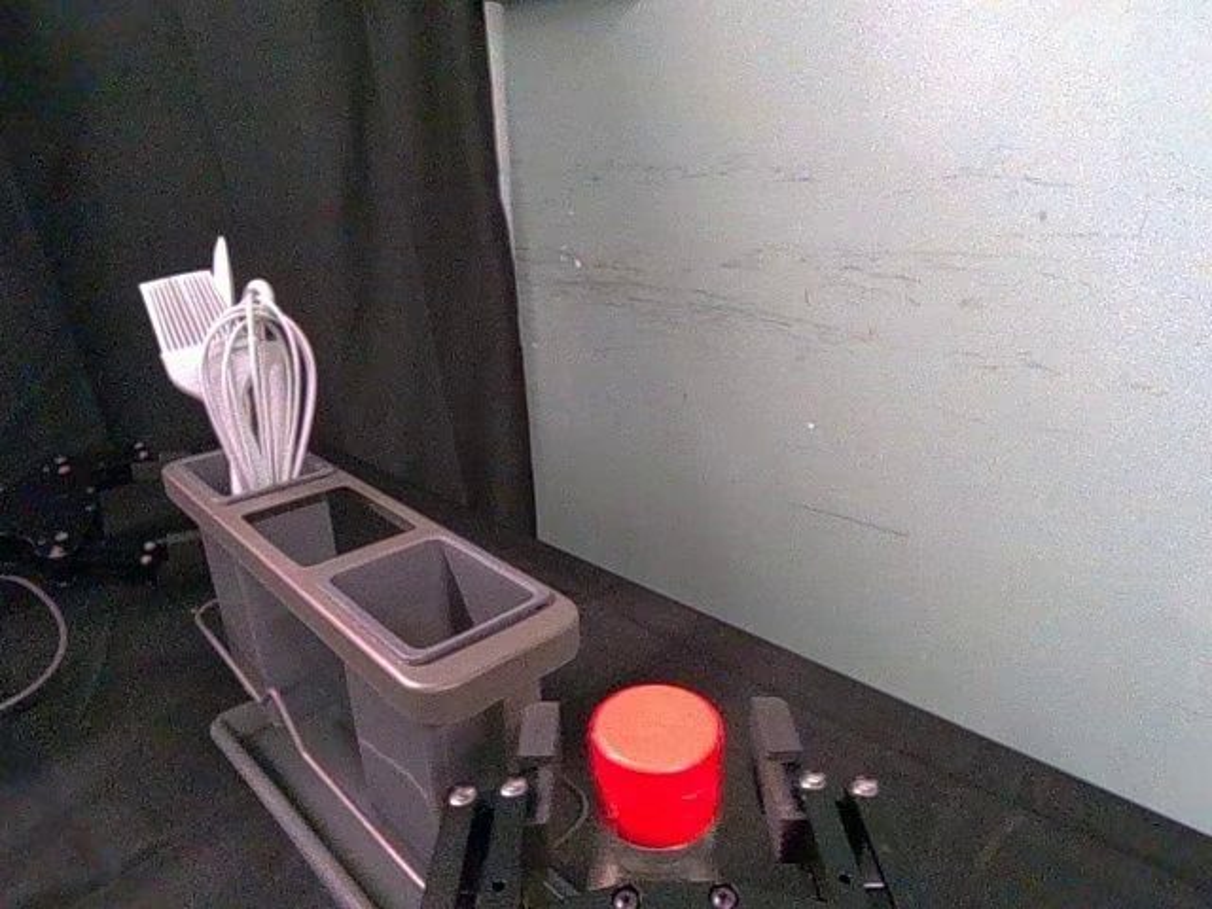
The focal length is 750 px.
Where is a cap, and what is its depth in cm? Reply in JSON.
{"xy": [658, 767], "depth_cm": 14.0}
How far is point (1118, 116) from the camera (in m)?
0.517
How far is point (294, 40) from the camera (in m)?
0.795
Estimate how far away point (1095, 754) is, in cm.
65.8
